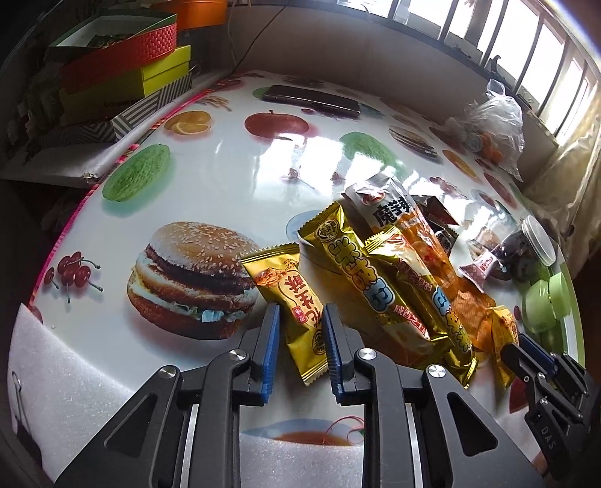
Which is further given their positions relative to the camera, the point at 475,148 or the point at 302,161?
the point at 475,148

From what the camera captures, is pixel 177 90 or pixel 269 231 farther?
pixel 177 90

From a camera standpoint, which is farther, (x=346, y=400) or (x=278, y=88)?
(x=278, y=88)

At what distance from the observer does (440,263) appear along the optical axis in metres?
0.147

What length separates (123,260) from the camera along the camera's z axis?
12.7 centimetres

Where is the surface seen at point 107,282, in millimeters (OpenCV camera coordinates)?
(-129, 20, 116)

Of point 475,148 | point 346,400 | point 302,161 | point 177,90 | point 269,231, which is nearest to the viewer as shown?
point 346,400

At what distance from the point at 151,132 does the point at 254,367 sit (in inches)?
11.25

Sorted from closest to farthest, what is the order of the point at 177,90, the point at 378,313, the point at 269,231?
the point at 378,313, the point at 269,231, the point at 177,90

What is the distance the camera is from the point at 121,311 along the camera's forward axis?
0.109 meters

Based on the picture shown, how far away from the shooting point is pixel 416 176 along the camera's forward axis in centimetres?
23.6

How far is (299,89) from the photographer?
321mm

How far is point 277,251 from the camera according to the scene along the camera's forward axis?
0.132 metres

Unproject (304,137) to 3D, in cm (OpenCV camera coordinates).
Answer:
(0.6, -13.0, 23.7)

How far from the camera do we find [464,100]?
0.378 m

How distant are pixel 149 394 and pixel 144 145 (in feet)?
0.827

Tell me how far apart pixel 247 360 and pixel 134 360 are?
82 millimetres

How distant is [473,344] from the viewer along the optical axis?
131mm

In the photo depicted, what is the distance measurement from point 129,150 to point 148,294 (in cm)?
19.0

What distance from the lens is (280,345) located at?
11.9 centimetres

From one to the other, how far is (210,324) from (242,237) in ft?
0.204

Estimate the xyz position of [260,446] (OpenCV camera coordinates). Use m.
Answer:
(-0.019, 0.098, 0.085)

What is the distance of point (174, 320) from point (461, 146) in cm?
55.4
